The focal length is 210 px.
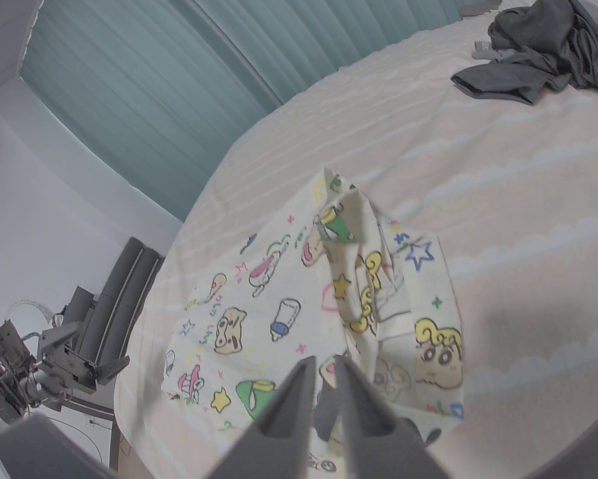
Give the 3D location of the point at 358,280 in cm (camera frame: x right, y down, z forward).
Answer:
(4.4, 3.1, 14.9)

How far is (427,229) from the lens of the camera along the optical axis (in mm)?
155

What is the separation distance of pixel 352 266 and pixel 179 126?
72.67 inches

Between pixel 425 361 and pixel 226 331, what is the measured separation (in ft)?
0.56

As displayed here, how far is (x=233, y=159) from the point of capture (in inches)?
35.38

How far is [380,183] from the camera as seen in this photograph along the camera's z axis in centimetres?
22.4

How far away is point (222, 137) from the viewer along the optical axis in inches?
58.79

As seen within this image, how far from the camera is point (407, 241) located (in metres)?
0.15

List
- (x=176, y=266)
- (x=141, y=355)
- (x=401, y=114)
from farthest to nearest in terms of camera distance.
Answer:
1. (x=176, y=266)
2. (x=141, y=355)
3. (x=401, y=114)

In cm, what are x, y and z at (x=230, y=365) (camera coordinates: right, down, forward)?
(-6.3, 10.9, 16.2)

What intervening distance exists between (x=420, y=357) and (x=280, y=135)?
0.68 meters

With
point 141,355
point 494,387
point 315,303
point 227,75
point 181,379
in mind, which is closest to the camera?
point 494,387

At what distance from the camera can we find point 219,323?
0.20 metres

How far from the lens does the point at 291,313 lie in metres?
0.16

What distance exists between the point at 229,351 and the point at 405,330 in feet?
0.50

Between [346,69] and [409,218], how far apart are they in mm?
961

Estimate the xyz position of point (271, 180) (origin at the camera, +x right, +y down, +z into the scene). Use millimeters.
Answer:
(-60, -125, 438)

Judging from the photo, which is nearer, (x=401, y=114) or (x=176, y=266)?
(x=401, y=114)

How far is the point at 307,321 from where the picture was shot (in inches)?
5.73

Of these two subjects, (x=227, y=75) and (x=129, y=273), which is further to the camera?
(x=129, y=273)

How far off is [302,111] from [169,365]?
76.7 cm

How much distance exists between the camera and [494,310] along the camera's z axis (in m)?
0.09
